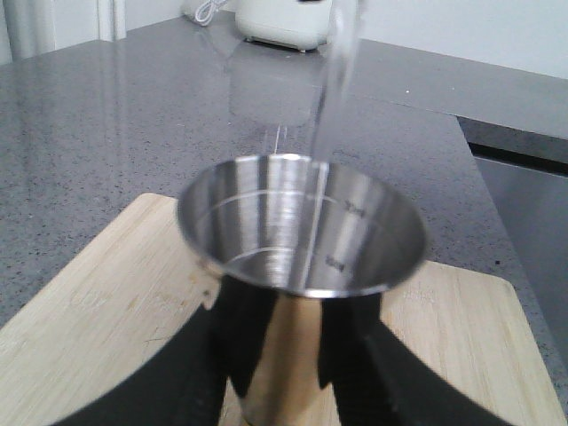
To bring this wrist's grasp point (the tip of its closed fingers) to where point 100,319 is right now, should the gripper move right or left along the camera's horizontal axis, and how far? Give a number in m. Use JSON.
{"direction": "left", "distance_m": 0.095}

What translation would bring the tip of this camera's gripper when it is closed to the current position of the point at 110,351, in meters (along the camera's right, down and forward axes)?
(-0.084, 0.042, 0.098)

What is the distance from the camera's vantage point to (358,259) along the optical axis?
101 millimetres

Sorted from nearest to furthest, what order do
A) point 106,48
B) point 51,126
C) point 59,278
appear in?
point 59,278 → point 51,126 → point 106,48

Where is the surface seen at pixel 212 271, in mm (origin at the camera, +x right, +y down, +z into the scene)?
(-12, 12, 71)

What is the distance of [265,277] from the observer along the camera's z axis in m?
0.11

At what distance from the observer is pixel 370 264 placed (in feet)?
0.32

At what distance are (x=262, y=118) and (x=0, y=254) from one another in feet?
1.17

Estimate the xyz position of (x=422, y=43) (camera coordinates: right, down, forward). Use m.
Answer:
(0.375, -0.413, 1.202)

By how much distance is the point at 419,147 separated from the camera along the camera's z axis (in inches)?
22.56

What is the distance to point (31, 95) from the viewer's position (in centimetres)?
51.3

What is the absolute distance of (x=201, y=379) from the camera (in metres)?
0.07

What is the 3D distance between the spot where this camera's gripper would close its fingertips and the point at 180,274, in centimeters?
16.5

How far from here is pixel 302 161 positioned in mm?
103

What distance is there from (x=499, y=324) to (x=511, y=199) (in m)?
0.55

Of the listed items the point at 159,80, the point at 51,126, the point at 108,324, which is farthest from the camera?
the point at 159,80

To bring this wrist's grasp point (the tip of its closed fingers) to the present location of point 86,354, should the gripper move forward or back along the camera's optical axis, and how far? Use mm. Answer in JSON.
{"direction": "forward", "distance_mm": 93}

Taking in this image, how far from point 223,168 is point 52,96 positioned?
1.673 feet

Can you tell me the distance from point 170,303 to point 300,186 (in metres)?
0.17

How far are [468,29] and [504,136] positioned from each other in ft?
1.86

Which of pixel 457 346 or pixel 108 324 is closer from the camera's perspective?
pixel 108 324

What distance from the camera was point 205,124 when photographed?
0.52 metres

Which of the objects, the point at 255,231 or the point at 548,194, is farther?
the point at 548,194

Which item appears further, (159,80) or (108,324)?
(159,80)

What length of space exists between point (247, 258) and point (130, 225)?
0.21 metres

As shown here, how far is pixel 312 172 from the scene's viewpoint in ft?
0.34

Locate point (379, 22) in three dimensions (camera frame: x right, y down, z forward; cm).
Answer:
(25.7, -46.7, 119.3)
